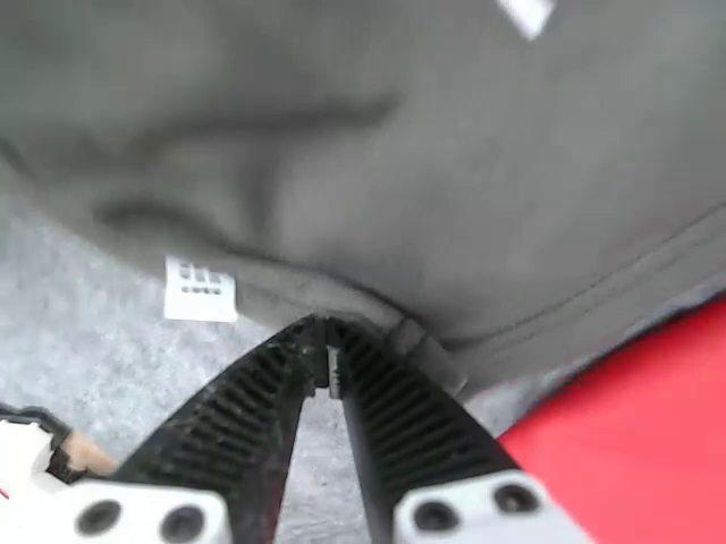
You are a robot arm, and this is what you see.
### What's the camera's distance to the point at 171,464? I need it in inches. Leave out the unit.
3.3

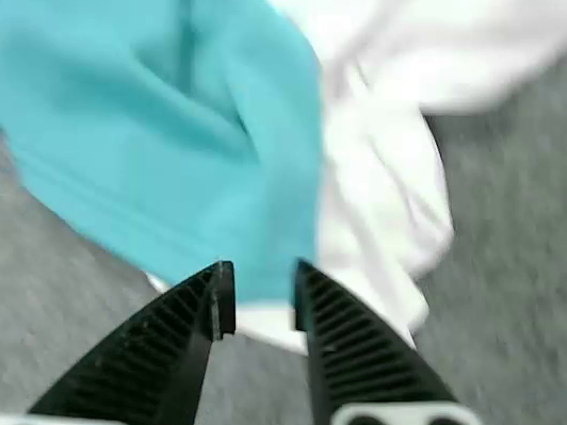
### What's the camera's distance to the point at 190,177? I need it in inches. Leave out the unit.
8.5

